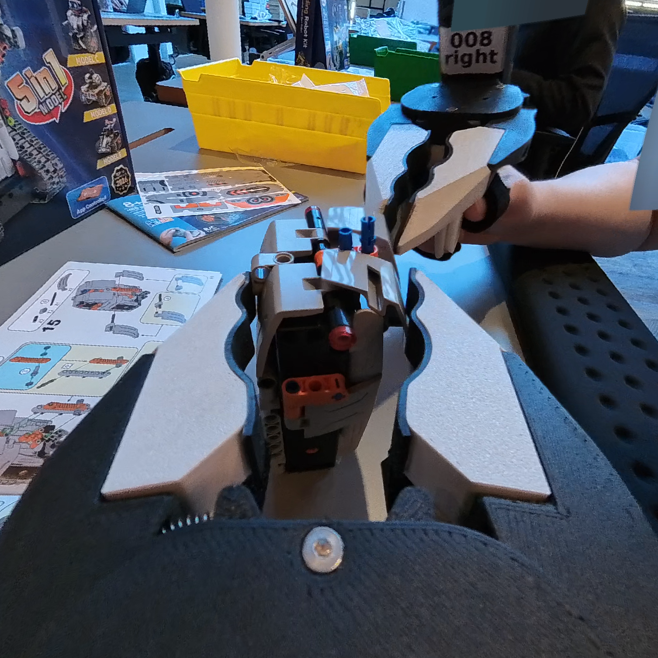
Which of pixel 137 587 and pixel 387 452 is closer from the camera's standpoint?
pixel 137 587

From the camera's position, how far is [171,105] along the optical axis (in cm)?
77.9

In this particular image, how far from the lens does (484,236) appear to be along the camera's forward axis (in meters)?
0.271

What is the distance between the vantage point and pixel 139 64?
8.483 ft

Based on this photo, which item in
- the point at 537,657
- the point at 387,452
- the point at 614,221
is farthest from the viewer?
the point at 614,221

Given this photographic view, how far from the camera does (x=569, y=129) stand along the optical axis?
0.975m

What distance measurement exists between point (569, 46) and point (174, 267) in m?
1.153

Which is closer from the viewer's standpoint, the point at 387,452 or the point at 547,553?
the point at 547,553

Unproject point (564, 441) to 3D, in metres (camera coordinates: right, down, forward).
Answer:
(0.046, 0.022, 0.070)

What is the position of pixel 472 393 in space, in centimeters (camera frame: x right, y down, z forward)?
(3.2, 1.4, 8.0)

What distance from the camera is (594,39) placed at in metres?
0.837

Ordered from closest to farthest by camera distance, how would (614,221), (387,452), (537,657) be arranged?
(537,657) < (387,452) < (614,221)

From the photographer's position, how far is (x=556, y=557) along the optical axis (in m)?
0.055

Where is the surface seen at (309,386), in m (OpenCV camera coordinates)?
(-0.007, 0.019, 0.120)

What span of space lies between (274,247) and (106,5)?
10.156 feet

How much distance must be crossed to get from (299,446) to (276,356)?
0.173 ft

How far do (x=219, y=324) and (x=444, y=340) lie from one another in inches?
2.50

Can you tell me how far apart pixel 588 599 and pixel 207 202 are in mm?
424

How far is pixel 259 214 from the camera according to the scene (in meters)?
0.382

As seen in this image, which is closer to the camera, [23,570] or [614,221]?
[23,570]

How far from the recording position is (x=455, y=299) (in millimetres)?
307

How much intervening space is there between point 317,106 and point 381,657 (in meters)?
0.532

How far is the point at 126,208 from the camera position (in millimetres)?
357
